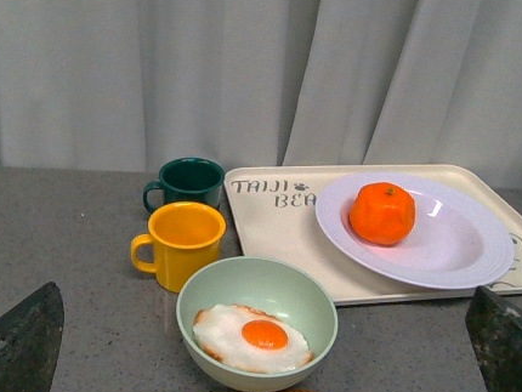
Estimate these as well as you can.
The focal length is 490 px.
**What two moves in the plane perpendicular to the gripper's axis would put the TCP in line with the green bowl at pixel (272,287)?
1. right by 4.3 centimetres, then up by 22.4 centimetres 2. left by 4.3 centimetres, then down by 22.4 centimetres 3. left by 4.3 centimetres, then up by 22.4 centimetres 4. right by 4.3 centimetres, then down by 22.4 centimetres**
4

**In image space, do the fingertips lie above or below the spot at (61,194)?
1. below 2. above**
1

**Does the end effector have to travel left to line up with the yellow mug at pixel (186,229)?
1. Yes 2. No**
1

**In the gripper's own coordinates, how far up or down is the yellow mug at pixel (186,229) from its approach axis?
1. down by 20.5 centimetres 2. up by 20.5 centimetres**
1

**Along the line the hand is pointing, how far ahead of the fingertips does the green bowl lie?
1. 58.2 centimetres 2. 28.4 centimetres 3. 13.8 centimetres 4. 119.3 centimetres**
2

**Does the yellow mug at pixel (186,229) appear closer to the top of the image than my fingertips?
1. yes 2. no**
1

